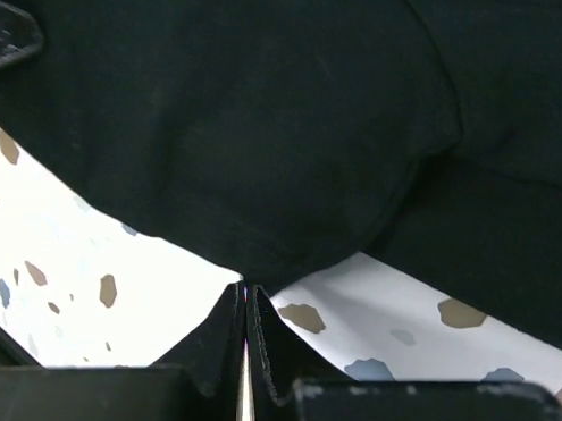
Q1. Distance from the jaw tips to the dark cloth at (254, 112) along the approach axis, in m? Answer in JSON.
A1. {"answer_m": 0.039}

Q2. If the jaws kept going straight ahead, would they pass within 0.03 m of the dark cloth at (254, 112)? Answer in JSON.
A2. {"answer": false}

